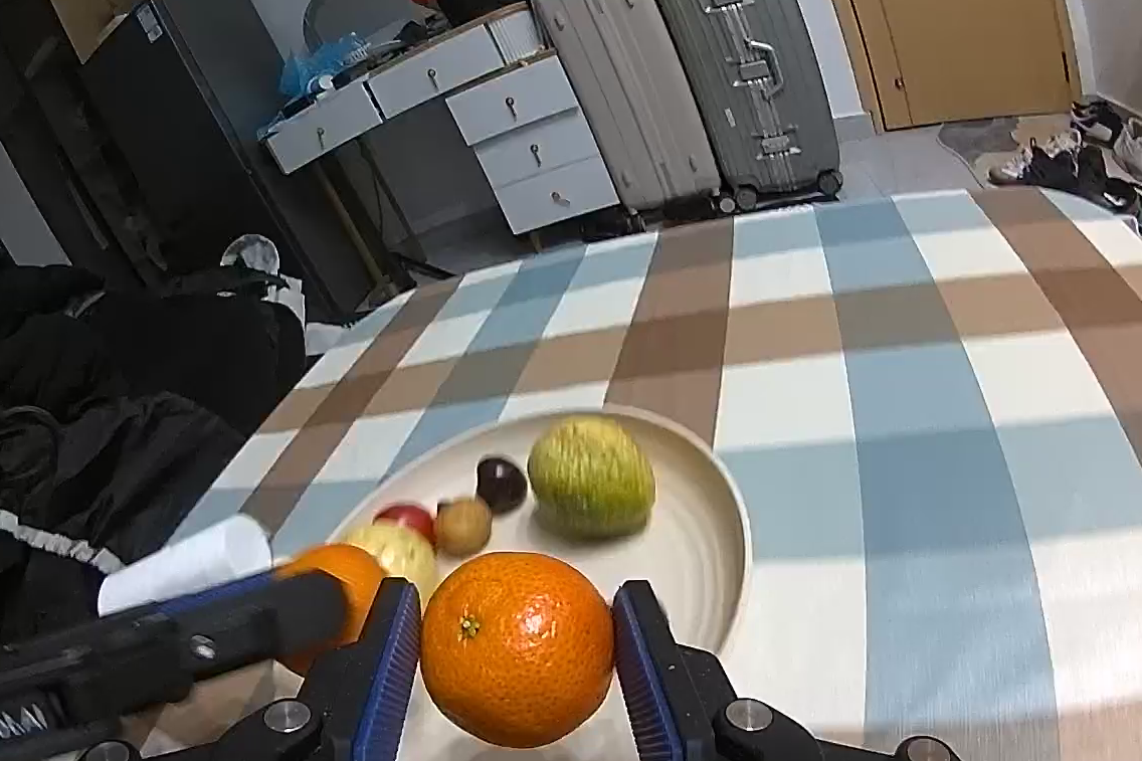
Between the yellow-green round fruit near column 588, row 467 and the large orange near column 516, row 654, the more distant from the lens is the yellow-green round fruit.
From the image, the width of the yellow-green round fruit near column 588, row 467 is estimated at 4.5 cm.
